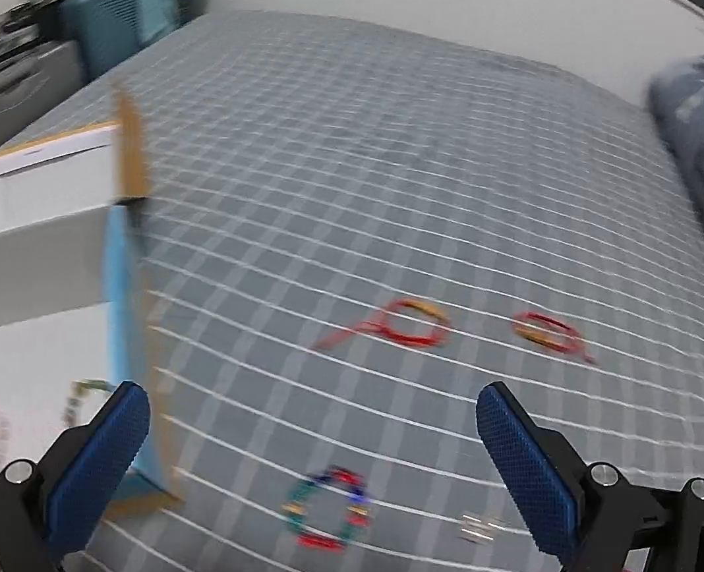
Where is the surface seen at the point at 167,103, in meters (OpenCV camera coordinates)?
(-0.373, -0.375, 0.711)

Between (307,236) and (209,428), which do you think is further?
(307,236)

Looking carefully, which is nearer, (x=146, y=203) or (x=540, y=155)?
(x=146, y=203)

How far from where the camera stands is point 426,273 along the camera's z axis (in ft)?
1.510

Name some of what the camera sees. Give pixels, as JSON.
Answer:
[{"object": "multicoloured bracelet", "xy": [328, 510]}]

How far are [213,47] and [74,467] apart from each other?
3.639 feet

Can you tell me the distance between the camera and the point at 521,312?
43.1 centimetres

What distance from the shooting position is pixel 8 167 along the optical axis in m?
0.407

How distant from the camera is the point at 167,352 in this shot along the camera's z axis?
0.348 metres

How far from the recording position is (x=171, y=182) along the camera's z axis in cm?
53.2

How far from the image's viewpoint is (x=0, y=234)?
0.260 metres

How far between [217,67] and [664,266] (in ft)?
3.343

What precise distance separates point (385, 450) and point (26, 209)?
1.830 feet

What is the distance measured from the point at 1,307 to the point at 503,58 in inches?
46.88

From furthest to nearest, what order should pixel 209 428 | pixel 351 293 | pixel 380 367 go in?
1. pixel 351 293
2. pixel 380 367
3. pixel 209 428

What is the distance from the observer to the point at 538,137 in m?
0.750

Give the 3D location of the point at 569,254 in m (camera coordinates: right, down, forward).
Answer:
(0.311, -0.042, 0.521)

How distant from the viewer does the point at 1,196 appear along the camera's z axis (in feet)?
1.352
